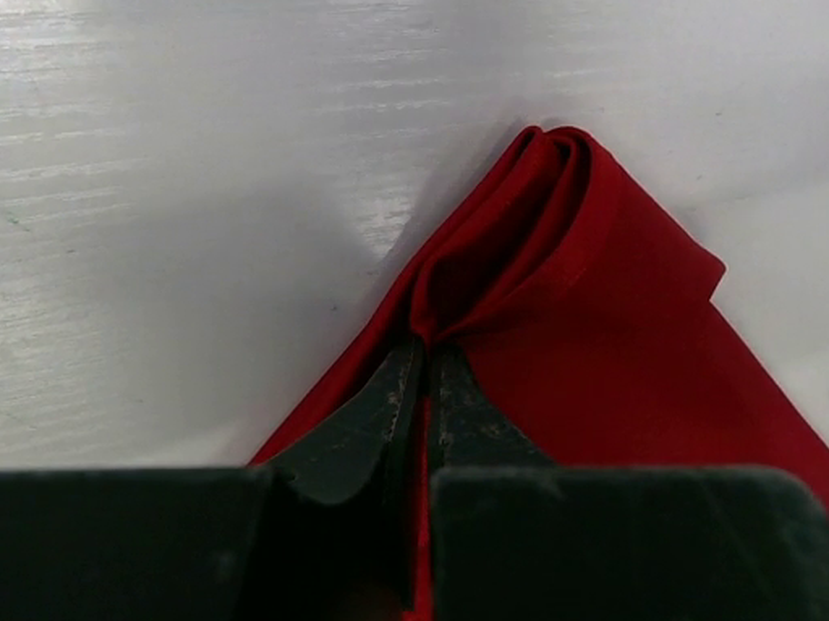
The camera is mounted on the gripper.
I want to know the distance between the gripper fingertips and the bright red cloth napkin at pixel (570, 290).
That's about 1.5 in.
